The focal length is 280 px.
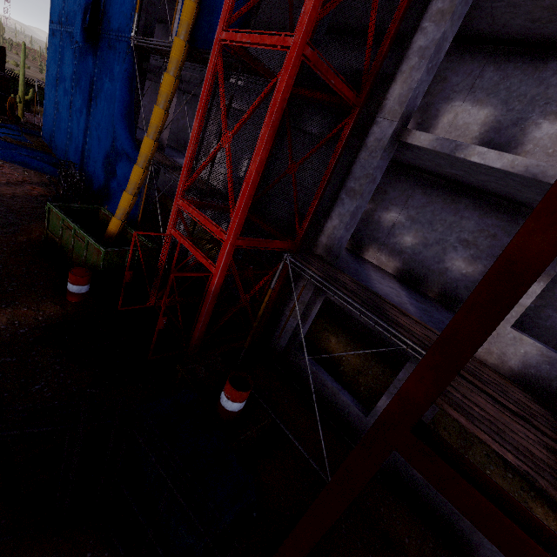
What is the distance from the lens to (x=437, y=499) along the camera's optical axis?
6578 mm

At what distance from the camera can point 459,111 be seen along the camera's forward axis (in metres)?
9.34

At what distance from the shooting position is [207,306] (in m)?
7.14

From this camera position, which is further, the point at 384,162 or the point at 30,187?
the point at 30,187

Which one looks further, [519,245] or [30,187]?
[30,187]

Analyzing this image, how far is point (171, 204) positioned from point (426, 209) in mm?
17443

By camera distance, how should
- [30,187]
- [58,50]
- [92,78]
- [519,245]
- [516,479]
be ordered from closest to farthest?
1. [519,245]
2. [516,479]
3. [30,187]
4. [92,78]
5. [58,50]

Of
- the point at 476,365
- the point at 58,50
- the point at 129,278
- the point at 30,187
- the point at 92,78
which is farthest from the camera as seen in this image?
the point at 58,50

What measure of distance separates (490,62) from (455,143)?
17.4 ft

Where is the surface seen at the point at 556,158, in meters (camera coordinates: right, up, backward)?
(7.88, 3.39, -7.89)

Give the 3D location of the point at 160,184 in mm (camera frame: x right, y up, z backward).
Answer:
(-9547, 7645, -22547)

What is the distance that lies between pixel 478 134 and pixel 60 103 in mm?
25023

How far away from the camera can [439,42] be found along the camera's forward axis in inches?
242

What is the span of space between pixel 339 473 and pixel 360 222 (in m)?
9.81

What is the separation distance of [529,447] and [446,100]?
415 inches

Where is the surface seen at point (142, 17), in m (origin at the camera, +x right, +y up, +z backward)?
(-7.24, 13.86, -14.81)

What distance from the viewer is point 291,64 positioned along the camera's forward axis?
5156mm

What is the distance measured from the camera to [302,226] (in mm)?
8281

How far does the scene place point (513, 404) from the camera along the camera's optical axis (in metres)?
4.42

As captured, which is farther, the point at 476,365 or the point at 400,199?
the point at 400,199

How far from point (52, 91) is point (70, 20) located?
5483mm

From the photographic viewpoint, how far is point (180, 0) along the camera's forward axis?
12438mm

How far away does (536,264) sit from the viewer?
92.3 inches
